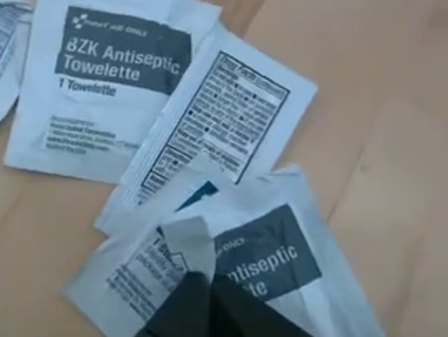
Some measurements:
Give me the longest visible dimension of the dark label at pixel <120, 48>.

Roughly 1.4 inches at its longest.

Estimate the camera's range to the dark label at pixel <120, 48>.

The camera is 4.8 inches from the dark label at pixel <120, 48>.

